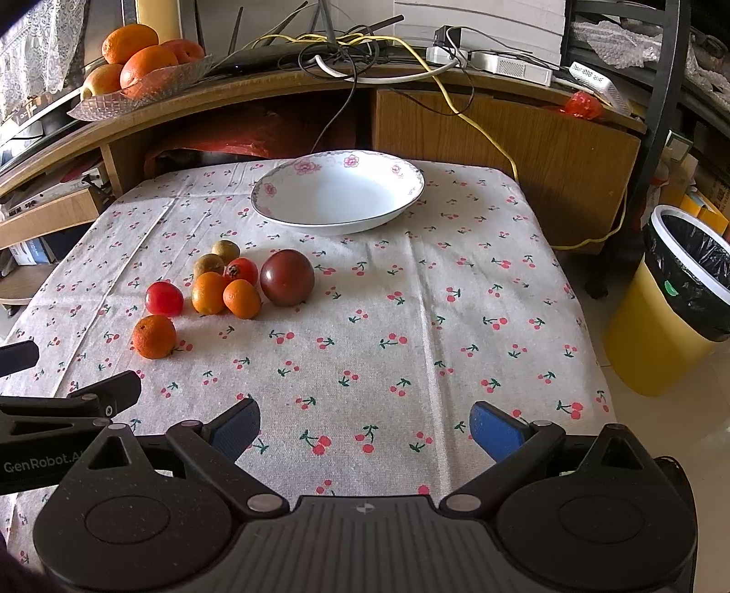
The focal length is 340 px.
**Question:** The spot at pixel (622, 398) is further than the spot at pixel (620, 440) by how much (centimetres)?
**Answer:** 40.6

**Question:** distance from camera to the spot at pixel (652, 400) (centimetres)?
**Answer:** 46.4

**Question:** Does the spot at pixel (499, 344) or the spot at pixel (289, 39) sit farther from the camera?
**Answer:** spot at pixel (289, 39)

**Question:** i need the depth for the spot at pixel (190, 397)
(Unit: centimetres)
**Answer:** 20.2

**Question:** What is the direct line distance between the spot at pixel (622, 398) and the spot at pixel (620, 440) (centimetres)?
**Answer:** 57.5

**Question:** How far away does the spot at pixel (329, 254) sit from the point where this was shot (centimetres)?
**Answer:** 30.4

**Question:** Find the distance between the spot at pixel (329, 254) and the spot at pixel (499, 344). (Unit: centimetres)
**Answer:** 16.8

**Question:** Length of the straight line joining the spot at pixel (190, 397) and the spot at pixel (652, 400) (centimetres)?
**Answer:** 72.1

